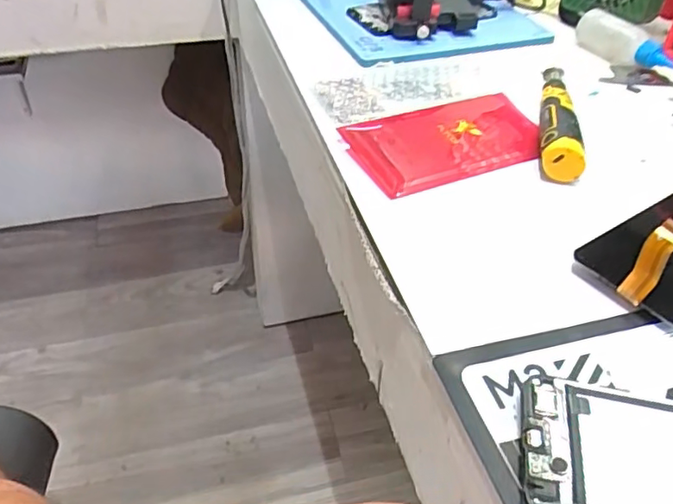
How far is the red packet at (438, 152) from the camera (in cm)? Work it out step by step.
Edge pixels: (358, 165), (537, 125)
Actual size parallel to the image plane ≈ 14.5 cm
Size in the image = √((537 - 358)² + (165 - 125)²) = 183 px
Focal length ≈ 580 px
Distance from the camera = focal length · actual size / size in the image = 580 · 14.5 / 183 = 46.0 cm
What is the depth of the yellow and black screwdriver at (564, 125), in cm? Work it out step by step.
Edge pixels: (562, 70), (562, 184)
Actual size parallel to the image plane ≈ 9.2 cm
Size in the image = 184 - 70 = 114 px
Distance from the camera = focal length · actual size / size in the image = 580 · 9.2 / 114 = 46.8 cm
